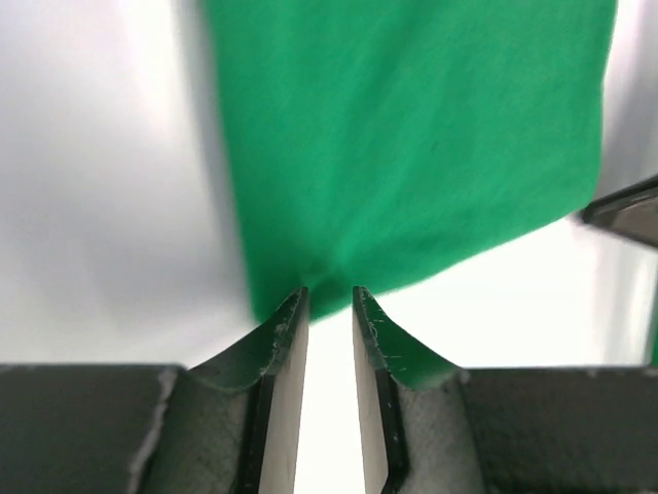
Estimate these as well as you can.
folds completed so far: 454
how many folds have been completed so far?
454 folds have been completed so far.
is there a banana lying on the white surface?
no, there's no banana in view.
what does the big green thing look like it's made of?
fabric
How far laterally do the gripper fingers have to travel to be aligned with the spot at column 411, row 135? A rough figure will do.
Right by 3 cm
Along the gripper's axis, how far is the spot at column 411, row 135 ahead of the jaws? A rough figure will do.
5 cm
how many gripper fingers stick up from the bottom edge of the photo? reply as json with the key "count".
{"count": 2}
